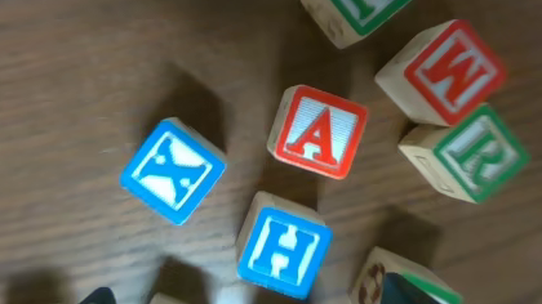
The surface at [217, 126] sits 186 millimeters from the camera.
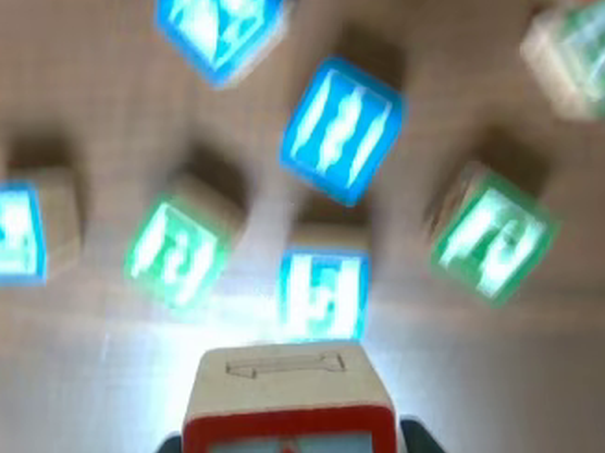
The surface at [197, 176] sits 228 millimeters from the camera.
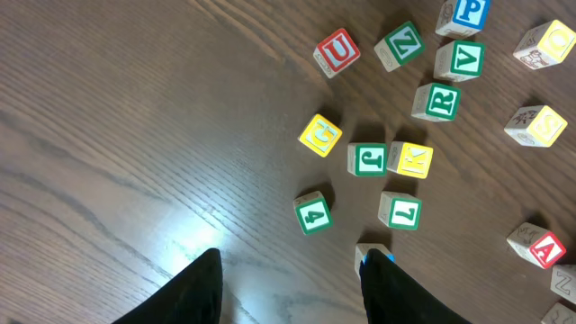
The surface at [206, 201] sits 301 millimeters from the camera.
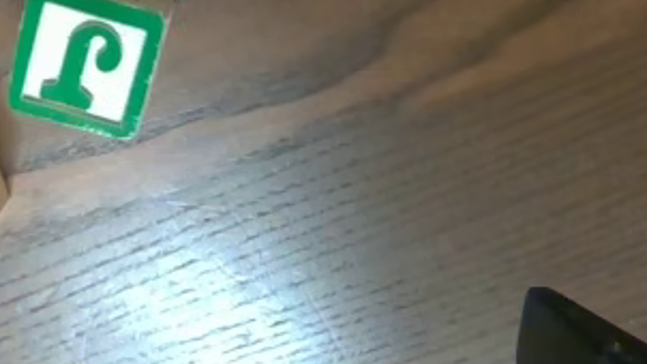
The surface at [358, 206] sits 200 millimeters from the camera.
